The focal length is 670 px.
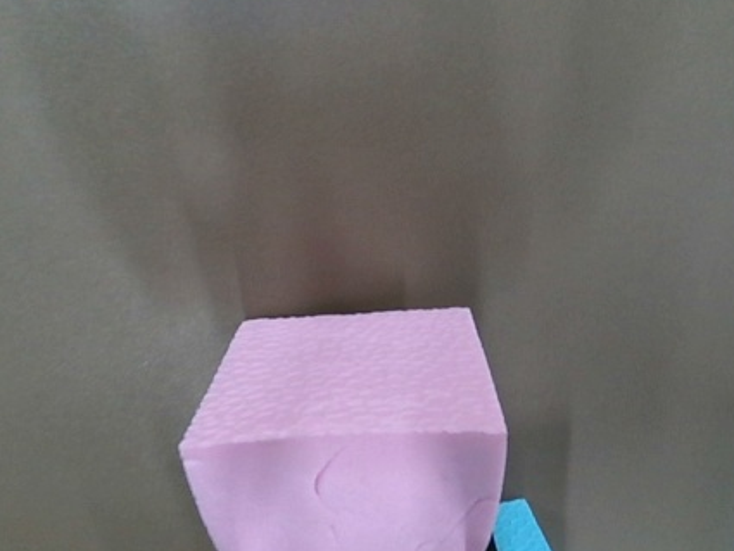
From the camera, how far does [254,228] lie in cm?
17.2

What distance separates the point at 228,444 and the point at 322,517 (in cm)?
2.2

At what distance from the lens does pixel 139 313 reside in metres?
0.177

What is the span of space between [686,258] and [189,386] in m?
0.146

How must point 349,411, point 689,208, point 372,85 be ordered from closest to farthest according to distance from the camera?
point 349,411
point 372,85
point 689,208

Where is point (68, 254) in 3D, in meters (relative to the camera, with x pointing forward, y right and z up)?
(0.169, -0.074, 0.005)

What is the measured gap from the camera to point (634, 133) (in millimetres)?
173

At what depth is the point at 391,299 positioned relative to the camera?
18.3cm

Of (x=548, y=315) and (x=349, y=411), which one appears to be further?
(x=548, y=315)

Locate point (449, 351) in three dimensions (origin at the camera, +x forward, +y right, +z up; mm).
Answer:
(143, 18, -17)

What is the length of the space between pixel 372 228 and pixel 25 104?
85 millimetres

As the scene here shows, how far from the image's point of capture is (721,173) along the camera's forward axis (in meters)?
0.180

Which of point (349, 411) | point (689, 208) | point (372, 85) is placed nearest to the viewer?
point (349, 411)

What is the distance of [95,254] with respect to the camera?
0.170m

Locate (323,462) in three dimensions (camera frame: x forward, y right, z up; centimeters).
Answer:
(11.6, -0.8, -3.3)

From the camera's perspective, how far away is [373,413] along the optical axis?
12.0 centimetres

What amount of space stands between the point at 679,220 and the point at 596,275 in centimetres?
2.8

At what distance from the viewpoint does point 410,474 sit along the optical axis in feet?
0.385

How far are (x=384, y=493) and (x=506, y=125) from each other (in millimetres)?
97

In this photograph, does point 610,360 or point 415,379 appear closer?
point 415,379

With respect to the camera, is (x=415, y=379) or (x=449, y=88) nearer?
(x=415, y=379)

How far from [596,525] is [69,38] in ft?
0.699

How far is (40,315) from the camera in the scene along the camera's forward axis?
0.174 metres
